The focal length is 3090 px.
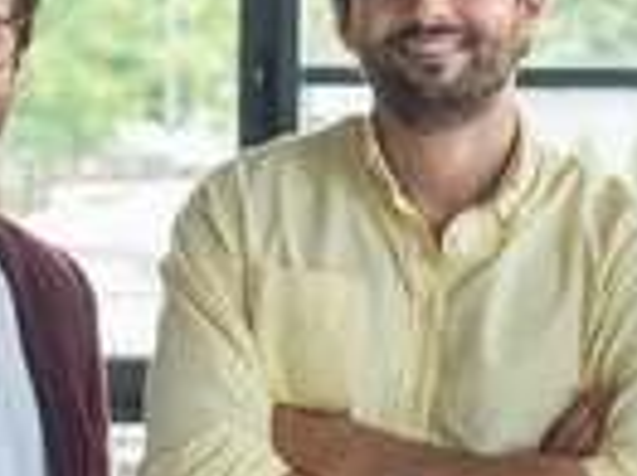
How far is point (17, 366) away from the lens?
2689mm

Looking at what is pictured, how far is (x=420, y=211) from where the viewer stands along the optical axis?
271 centimetres

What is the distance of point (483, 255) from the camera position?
269cm

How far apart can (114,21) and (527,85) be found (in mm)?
955

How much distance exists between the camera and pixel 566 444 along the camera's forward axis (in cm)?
267

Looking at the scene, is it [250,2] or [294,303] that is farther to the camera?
[250,2]

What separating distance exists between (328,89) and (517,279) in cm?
443

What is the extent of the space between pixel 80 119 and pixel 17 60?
450cm

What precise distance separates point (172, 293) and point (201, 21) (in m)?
4.41

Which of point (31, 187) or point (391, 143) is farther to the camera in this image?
point (31, 187)

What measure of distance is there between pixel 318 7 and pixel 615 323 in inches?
172

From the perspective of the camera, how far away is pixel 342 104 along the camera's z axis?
7122mm

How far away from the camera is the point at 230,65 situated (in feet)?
23.3

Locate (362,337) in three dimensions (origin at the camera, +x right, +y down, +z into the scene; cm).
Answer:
(4, 9, 268)

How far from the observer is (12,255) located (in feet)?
9.03

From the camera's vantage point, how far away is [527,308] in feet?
8.86

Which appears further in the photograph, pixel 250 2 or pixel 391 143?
pixel 250 2

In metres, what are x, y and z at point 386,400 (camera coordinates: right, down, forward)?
(0.06, 0.14, 2.68)

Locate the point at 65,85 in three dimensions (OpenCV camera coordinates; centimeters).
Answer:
(-57, -35, 717)

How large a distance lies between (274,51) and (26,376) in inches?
171

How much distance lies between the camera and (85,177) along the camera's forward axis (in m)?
7.21
